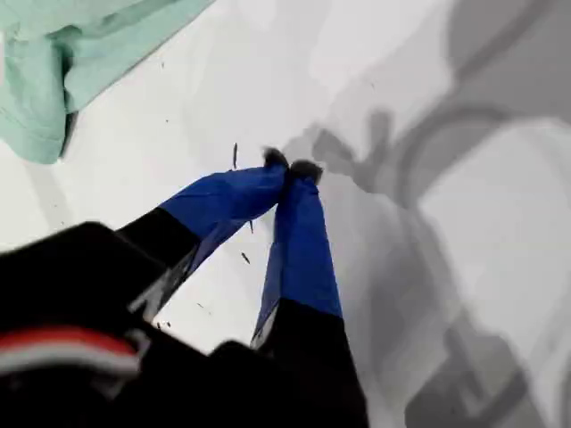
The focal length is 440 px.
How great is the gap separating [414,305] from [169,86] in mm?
167

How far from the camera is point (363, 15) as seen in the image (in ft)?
0.56

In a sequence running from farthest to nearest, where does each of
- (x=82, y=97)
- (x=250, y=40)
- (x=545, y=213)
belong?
1. (x=82, y=97)
2. (x=250, y=40)
3. (x=545, y=213)

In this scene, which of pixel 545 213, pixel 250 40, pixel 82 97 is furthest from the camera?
pixel 82 97

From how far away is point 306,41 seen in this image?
7.30 inches

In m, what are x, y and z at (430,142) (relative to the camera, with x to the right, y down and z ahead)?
(0.055, -0.027, 0.162)

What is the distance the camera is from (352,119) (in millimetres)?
179

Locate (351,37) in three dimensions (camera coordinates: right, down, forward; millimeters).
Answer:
(27, -70, 174)

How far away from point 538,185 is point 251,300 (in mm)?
140

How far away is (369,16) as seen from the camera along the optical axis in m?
0.17

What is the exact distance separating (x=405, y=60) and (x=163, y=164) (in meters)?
0.15

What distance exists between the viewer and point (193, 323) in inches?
10.03

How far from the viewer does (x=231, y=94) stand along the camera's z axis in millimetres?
214

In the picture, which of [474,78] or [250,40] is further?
[250,40]

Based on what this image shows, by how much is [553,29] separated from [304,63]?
0.09m

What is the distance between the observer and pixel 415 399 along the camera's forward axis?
0.18 metres

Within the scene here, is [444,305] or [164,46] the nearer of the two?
[444,305]

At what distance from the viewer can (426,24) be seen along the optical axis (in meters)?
0.16

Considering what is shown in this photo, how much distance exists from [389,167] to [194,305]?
0.462ft

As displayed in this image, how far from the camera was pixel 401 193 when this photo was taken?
17.2 cm

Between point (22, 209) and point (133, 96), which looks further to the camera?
point (22, 209)

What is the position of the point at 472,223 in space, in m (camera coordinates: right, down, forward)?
(0.068, 0.003, 0.158)

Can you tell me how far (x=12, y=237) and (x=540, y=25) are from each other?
0.40 m
